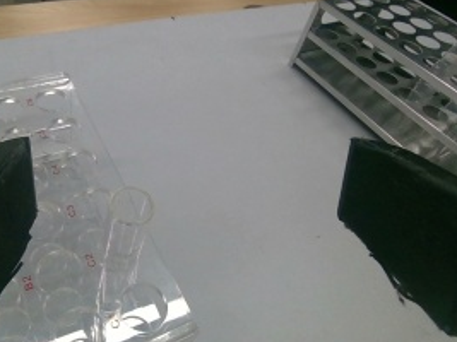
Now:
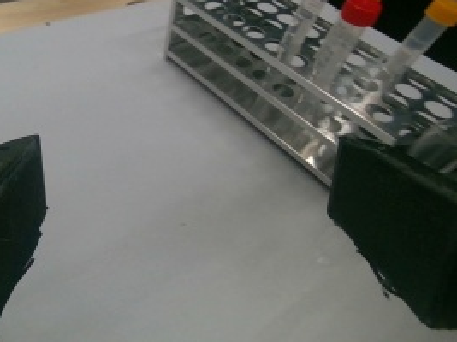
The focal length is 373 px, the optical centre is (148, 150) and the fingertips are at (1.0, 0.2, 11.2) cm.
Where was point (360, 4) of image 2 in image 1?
out of view
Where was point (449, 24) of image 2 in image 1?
out of view
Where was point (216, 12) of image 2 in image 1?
[363, 23]
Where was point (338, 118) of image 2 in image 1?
out of view
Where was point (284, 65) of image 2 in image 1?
[449, 86]
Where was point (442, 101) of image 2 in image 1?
out of view
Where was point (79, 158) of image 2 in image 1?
[213, 152]
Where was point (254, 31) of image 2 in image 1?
[408, 46]
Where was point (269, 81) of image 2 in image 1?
[418, 101]
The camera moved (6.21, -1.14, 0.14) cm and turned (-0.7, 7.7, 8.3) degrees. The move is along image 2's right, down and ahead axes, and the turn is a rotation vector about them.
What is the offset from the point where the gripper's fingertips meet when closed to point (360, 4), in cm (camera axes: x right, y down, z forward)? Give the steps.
Match in image 1: out of view, so can't triangulate
Estimated depth ≈ 22.7 cm
Right of the camera ≈ 13.0 cm
Down from the camera ≈ -9.0 cm
Offset = (right, down, depth) - fingertips = (13.0, -9.0, 22.7) - (1.0, 0.2, 11.2) = (12.0, -9.2, 11.5) cm
If I closed now, would that point be between the fingertips? no
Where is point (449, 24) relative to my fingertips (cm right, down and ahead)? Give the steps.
Match in image 1: out of view, so can't triangulate
Estimated depth ≈ 25.6 cm
Right of the camera ≈ 20.9 cm
Down from the camera ≈ -8.8 cm
Offset = (right, down, depth) - fingertips = (20.9, -8.8, 25.6) - (1.0, 0.2, 11.2) = (19.9, -9.0, 14.4) cm
If I closed now, would that point be between the fingertips? no
